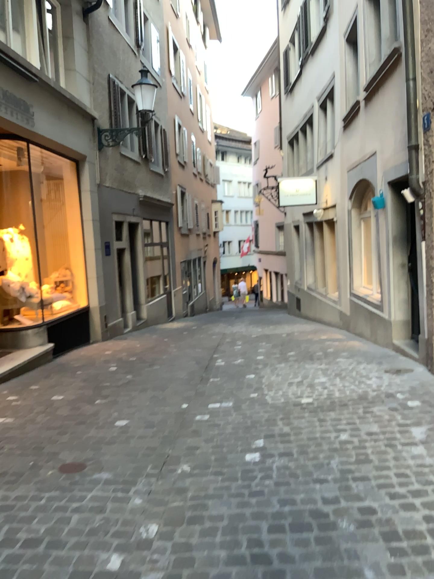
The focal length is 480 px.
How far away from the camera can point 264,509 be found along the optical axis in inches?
98.2

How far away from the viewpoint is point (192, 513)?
8.20ft

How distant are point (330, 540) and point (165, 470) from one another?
3.92 feet

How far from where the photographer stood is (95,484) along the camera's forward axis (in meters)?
2.87

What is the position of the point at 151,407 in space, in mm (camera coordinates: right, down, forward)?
(-591, 1134, 4414)

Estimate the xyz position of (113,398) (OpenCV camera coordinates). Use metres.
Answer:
(-1.01, 1.13, 4.72)

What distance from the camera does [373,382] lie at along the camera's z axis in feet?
15.2

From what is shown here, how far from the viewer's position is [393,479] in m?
2.71

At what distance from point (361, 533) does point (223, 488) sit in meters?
0.82

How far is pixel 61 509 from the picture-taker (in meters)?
2.58

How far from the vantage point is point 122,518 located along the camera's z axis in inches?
97.9

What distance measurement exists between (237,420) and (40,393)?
2.19 m

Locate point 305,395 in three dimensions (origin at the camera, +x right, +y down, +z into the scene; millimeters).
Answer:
(819, 1035, 4430)

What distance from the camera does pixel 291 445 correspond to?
330 centimetres

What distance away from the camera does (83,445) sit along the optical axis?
348 centimetres
